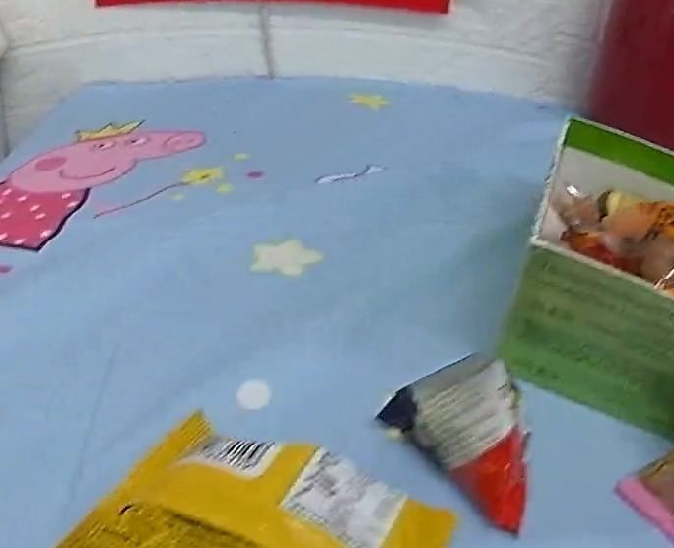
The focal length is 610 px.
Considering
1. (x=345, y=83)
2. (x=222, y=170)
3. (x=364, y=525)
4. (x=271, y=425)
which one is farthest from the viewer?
(x=345, y=83)

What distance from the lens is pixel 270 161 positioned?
44.8 centimetres

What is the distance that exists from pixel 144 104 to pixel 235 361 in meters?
0.40

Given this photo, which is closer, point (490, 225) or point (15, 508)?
point (15, 508)

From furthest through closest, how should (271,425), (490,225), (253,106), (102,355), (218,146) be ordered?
1. (253,106)
2. (218,146)
3. (490,225)
4. (102,355)
5. (271,425)

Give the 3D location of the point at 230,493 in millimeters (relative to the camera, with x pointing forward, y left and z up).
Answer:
(163, 31, -62)

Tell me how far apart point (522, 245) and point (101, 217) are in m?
0.26

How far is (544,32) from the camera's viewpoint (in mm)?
621

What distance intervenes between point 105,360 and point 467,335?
0.17 meters

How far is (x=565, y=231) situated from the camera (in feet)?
1.04

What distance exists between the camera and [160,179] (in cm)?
41.5

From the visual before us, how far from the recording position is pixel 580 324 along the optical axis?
23.8 cm

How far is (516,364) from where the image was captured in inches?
10.34

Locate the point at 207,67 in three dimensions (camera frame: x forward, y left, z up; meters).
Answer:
(0.633, 0.135, 0.233)

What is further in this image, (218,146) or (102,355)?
(218,146)

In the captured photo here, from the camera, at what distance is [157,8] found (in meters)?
0.59

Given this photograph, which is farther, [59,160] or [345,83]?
[345,83]

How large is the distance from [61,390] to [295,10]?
49.9 cm

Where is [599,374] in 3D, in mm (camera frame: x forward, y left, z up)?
(245, -115, -38)

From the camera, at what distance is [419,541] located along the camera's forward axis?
17.6 cm

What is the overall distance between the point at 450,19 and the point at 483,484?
1.812ft

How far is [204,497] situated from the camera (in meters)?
0.16

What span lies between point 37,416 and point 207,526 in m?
0.12
